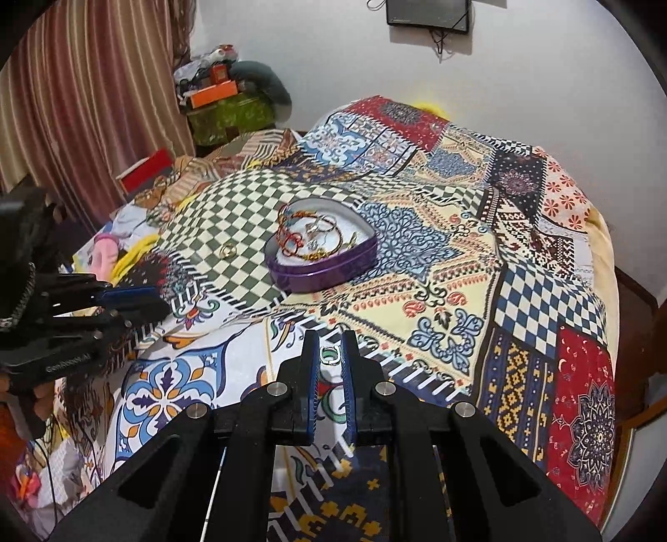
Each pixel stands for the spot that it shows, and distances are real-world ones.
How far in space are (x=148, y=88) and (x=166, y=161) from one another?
82.2cm

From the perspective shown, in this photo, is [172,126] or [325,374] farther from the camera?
[172,126]

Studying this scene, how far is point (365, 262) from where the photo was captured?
22.9cm

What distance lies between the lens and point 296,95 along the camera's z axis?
1.38 m

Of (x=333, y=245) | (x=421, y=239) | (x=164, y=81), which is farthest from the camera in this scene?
(x=164, y=81)

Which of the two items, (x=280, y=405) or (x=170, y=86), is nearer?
(x=280, y=405)

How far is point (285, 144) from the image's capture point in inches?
36.62

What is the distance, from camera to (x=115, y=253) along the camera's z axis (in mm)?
527

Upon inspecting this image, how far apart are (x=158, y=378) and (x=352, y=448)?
5.17 inches

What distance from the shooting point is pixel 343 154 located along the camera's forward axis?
0.48 meters

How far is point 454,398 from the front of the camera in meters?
0.13

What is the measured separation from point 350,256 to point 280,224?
0.07m

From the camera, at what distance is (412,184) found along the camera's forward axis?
1.346ft

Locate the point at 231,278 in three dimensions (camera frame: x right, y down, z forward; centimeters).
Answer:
(-10.1, 0.8, 24.3)

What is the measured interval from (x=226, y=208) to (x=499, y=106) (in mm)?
1317

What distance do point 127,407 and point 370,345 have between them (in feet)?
0.56

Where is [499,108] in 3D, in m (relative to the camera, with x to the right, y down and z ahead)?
(0.813, -0.790, 0.874)

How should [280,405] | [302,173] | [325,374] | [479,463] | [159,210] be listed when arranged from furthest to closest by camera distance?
[159,210], [302,173], [325,374], [280,405], [479,463]

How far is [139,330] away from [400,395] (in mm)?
229

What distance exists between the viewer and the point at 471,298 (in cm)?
18.6

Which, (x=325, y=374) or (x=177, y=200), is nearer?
(x=325, y=374)

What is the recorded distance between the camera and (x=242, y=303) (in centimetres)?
22.0

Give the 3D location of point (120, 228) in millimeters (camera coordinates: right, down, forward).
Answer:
(-695, -143, 624)
